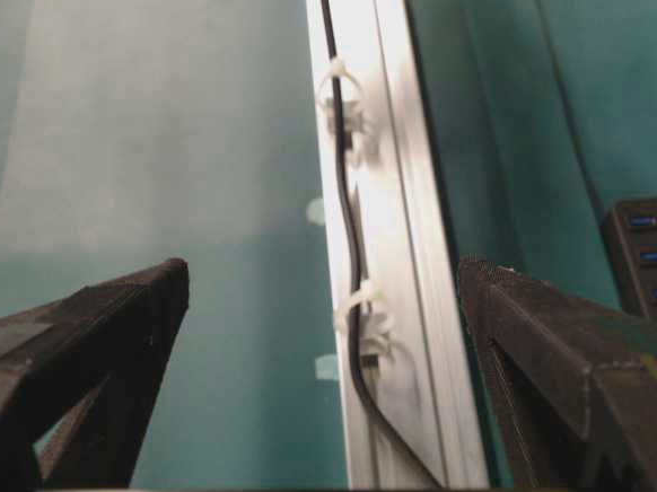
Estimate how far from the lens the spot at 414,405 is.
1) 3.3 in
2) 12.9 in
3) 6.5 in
2)
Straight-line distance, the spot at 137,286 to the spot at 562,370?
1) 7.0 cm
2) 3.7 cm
1)
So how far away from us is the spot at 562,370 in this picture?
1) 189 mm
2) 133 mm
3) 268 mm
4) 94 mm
4)
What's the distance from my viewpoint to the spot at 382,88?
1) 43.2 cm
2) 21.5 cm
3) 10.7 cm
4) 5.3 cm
1)
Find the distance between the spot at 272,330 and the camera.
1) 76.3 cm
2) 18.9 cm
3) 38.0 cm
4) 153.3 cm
3)
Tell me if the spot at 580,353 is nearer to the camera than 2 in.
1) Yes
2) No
2)
